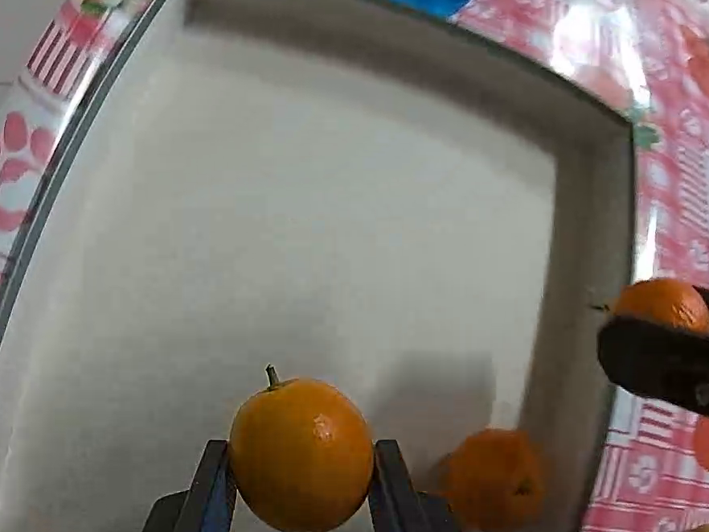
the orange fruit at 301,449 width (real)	3.2 cm
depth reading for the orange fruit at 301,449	9.9 cm
